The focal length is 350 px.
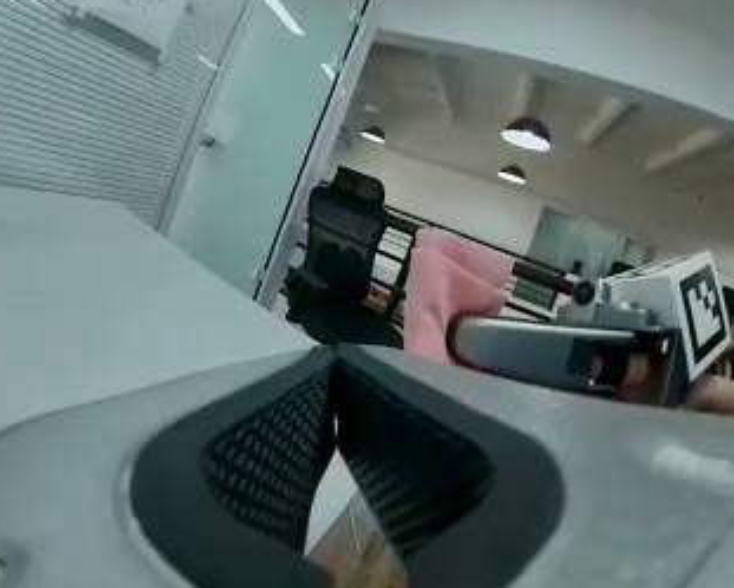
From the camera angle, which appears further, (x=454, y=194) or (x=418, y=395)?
(x=454, y=194)

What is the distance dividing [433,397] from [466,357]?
11.3cm

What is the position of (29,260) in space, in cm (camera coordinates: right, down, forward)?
(-58.4, -1.1, 48.2)

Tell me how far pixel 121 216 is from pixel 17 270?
0.503m

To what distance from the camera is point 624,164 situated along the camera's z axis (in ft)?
12.245

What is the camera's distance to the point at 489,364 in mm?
189

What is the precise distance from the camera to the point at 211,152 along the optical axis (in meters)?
1.538

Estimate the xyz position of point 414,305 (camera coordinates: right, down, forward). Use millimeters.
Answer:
(25, 7, 192)

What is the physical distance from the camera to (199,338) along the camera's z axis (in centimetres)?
57.0

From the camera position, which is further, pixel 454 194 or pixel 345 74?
pixel 454 194

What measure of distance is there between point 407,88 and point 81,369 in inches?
184.47

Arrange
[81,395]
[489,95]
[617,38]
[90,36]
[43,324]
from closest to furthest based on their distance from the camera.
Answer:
[81,395]
[43,324]
[90,36]
[617,38]
[489,95]

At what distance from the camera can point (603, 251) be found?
3978 millimetres

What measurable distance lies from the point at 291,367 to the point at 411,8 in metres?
2.609

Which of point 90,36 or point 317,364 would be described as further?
point 90,36

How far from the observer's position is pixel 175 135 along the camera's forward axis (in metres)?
1.092

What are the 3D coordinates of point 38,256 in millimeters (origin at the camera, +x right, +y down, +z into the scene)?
(-591, -23, 509)

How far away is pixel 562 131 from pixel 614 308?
4.810 meters

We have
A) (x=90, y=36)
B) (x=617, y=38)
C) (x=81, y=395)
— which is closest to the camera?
(x=81, y=395)

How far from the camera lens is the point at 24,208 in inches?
23.84

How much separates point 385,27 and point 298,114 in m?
0.909

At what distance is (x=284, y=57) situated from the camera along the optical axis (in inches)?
63.27

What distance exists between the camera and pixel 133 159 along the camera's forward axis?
987 millimetres
